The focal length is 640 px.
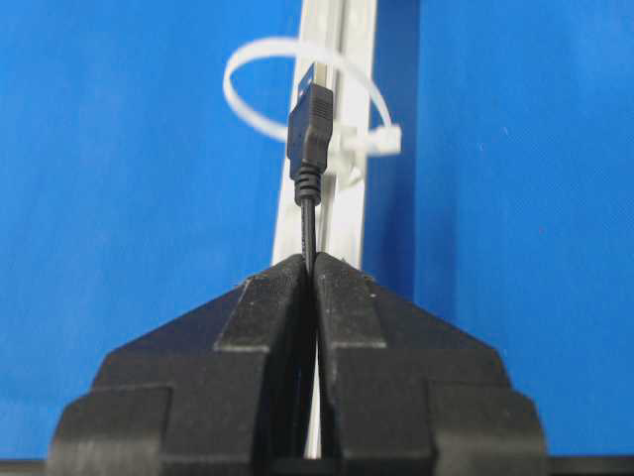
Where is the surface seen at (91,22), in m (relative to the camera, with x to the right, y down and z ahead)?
(-0.096, -0.097, 0.279)

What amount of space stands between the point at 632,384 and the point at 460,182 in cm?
9.5

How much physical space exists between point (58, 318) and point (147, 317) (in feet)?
0.10

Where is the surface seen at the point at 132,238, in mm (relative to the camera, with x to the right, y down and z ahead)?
(-66, -3, 236)

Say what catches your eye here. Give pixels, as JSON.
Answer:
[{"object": "wire", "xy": [309, 212]}]

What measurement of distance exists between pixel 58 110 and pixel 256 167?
0.273 ft

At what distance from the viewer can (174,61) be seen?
272mm

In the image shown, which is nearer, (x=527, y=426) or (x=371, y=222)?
(x=527, y=426)

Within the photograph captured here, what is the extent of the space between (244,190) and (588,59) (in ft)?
0.54

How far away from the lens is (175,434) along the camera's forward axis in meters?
0.08

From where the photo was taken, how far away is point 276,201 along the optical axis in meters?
0.25

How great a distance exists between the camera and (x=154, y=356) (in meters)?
0.09

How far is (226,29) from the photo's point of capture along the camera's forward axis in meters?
0.28

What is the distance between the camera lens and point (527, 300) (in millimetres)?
234

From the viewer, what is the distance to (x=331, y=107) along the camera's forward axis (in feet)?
0.53

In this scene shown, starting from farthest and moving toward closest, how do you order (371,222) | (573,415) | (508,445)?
(371,222), (573,415), (508,445)

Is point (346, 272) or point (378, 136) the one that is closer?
point (346, 272)

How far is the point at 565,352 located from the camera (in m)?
0.23
